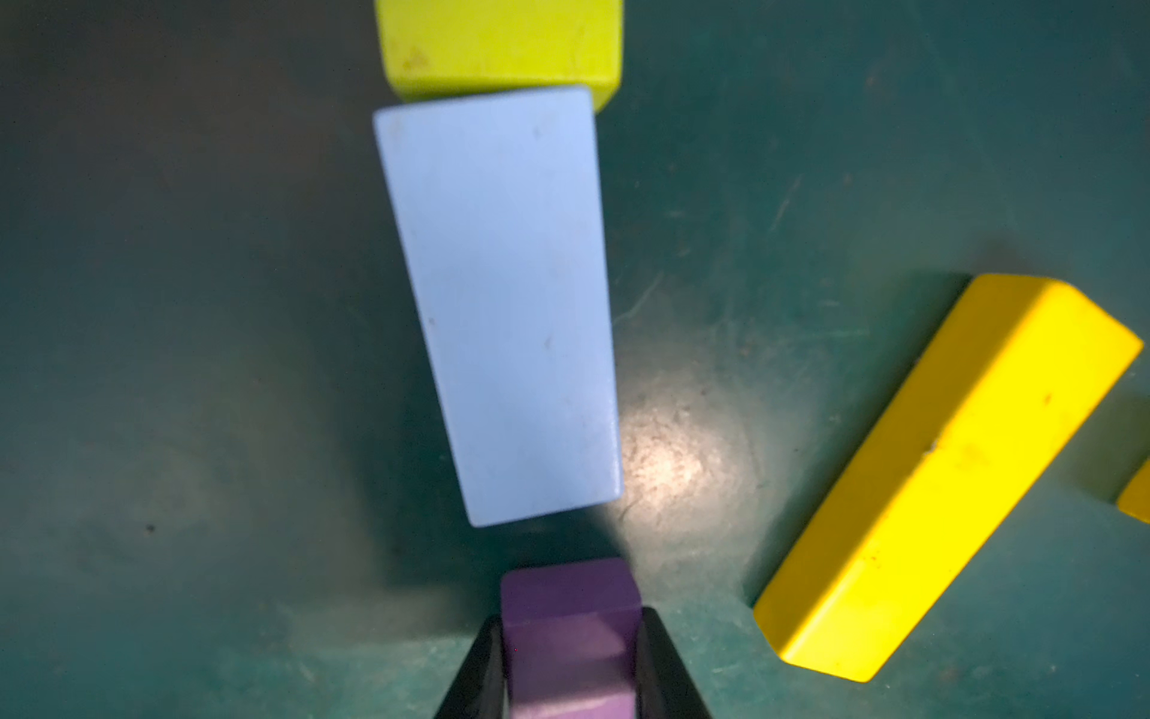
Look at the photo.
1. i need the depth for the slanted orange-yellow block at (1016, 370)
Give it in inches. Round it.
3 in
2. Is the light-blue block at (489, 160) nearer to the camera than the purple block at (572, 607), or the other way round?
the light-blue block
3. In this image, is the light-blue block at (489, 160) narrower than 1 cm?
no
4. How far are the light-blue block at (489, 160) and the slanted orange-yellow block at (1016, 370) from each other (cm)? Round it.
10 cm
